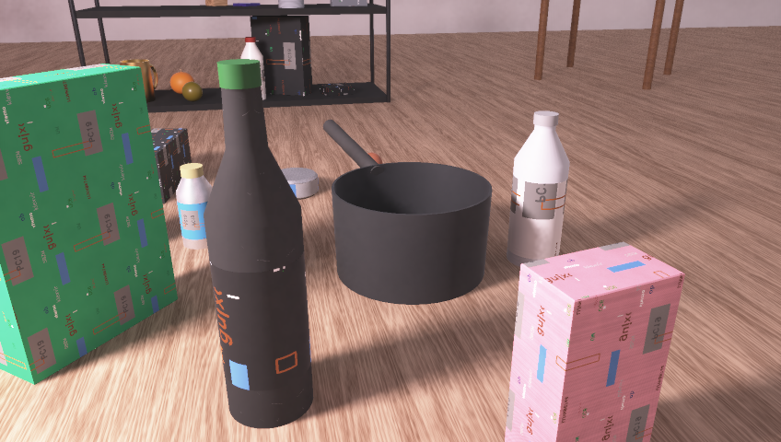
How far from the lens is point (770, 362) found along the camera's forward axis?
0.593 meters

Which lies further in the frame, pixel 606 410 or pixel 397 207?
pixel 397 207

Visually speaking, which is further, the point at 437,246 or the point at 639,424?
the point at 437,246

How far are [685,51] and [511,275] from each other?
2.752 metres

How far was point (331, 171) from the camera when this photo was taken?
46.07 inches

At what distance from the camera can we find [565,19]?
4.070 meters

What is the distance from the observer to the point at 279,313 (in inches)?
18.54

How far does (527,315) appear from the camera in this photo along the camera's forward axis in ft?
1.396

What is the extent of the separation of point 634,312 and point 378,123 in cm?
120.3

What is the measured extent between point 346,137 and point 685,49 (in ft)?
9.164

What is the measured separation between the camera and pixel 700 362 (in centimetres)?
59.3

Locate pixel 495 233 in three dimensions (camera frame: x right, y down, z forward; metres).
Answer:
(0.157, 0.019, 0.890)

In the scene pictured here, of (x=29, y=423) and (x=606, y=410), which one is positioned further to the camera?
(x=29, y=423)

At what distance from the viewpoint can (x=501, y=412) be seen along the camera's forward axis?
52.5 centimetres

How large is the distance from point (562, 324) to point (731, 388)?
0.281 m

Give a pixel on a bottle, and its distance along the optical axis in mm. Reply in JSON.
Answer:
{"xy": [538, 193], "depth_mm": 741}

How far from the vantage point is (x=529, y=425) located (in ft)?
1.465

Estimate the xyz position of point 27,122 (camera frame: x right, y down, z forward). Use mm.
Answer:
(-314, -85, 512)
